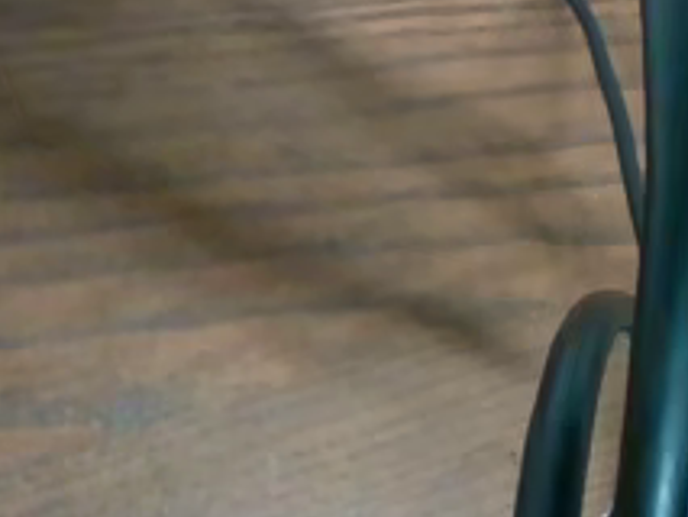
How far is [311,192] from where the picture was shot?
281 mm

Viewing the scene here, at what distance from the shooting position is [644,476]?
73mm

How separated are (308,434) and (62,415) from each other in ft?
0.181

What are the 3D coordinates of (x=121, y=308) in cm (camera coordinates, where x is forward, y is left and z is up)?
(26.5, 5.0, -1.2)

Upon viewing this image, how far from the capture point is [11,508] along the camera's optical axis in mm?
251

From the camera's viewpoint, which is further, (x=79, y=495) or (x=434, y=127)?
(x=434, y=127)

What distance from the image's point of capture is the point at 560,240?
29.1cm

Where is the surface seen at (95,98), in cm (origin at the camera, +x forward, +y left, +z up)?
(27.6, 5.8, 3.8)

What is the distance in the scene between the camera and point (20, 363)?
258mm

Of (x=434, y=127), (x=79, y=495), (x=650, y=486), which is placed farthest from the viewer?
(x=434, y=127)

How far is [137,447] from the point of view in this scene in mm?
259

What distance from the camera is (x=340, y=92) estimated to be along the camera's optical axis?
289 mm

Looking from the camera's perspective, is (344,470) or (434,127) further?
(434,127)

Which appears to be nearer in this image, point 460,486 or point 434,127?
point 460,486

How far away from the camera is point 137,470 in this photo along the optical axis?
0.844ft

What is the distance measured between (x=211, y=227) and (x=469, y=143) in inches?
2.87

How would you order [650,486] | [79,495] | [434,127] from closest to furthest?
1. [650,486]
2. [79,495]
3. [434,127]

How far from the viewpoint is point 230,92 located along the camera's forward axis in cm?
28.3

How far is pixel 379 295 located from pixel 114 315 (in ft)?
0.208

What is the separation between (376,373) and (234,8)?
101mm

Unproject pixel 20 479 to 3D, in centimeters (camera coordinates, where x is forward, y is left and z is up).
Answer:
(25.2, 6.9, -5.0)

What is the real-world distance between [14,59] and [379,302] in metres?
0.103

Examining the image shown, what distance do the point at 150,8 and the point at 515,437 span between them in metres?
0.143
